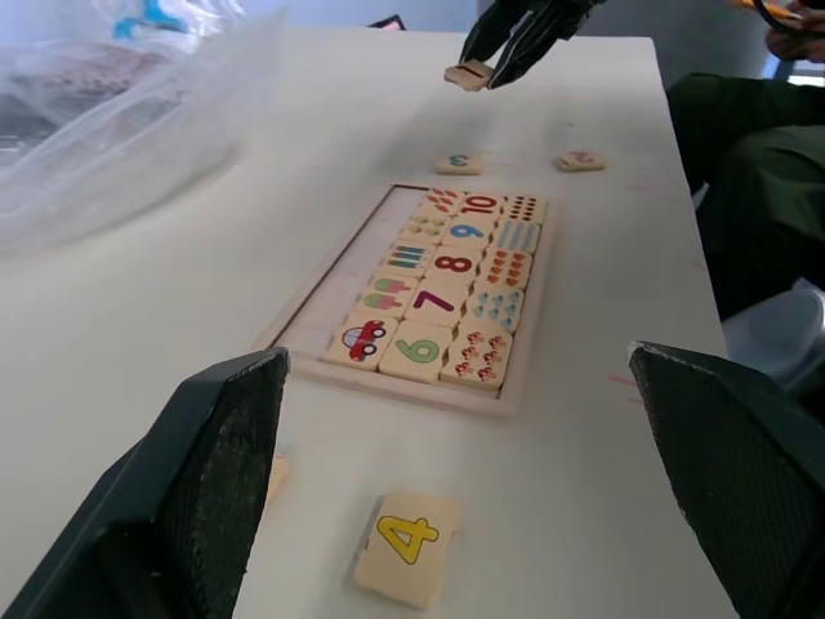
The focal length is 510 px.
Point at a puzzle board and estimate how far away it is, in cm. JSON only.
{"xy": [428, 277], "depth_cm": 28.9}
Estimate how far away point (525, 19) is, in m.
0.350
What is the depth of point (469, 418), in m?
0.217
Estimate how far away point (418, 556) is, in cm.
16.9
